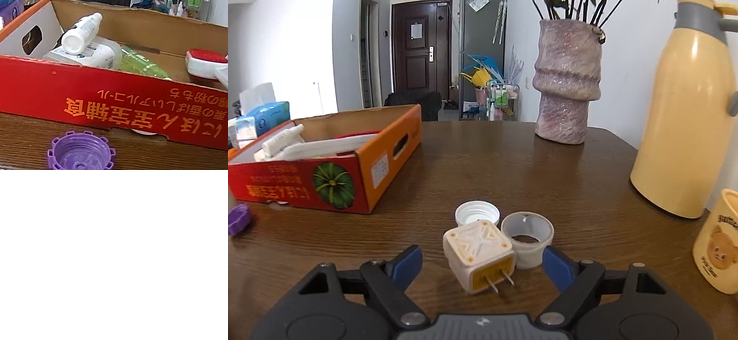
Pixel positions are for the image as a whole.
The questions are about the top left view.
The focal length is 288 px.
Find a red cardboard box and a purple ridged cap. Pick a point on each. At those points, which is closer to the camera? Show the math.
Red cardboard box: at (126, 116), depth ~ 27.1 cm
Purple ridged cap: at (81, 159), depth ~ 24.3 cm
Comparison: 24.3 < 27.1
Answer: purple ridged cap
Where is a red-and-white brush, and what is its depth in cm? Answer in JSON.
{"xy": [218, 64], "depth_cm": 30.8}
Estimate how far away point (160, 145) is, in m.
0.279
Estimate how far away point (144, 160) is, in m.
0.261
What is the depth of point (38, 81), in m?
0.261
